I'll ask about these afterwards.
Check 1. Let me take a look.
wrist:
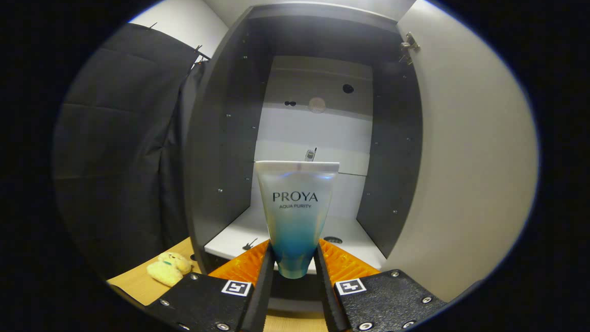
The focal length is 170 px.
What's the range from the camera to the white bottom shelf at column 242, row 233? Roughly 31.1 cm from the viewpoint.
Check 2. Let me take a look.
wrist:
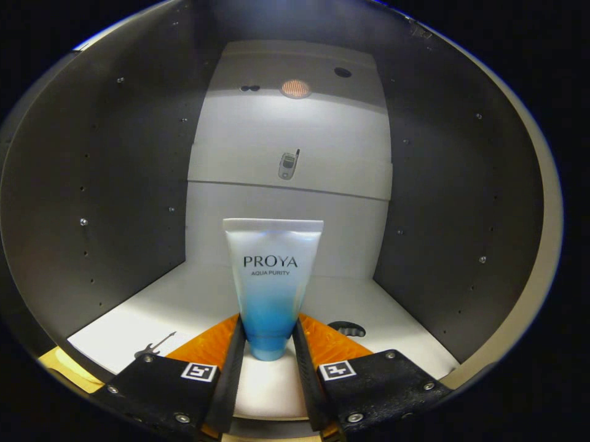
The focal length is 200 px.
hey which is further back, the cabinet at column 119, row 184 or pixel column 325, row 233 Pixel column 325, row 233 is further.
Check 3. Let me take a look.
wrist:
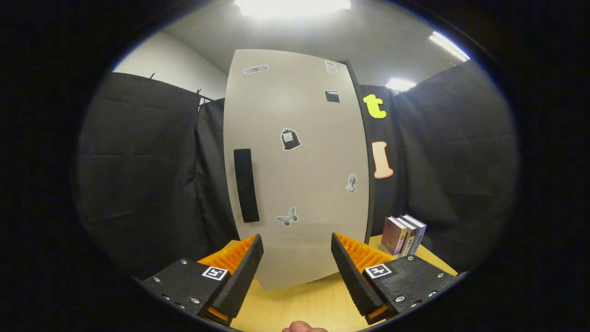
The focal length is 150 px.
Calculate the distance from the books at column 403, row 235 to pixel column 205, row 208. 116.0 cm or so.
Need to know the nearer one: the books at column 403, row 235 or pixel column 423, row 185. The nearer one is the books at column 403, row 235.
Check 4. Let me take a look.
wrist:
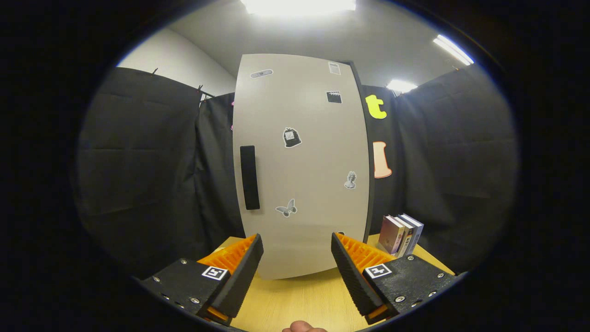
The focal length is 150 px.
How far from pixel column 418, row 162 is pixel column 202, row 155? Around 158.8 cm, point to point.
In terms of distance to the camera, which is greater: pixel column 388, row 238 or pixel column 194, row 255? Looks like pixel column 194, row 255.
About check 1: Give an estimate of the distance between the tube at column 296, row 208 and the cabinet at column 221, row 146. I get 24.2 cm.
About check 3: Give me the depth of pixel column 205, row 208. 89.4 cm or so.
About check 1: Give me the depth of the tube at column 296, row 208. It's about 9.3 cm away.
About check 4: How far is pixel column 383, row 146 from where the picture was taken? Its depth is about 99.1 cm.
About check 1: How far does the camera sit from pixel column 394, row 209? 25.7 cm or so.
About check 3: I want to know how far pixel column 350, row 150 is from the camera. About 34.0 cm.
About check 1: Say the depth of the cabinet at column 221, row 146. It's 28.2 cm away.
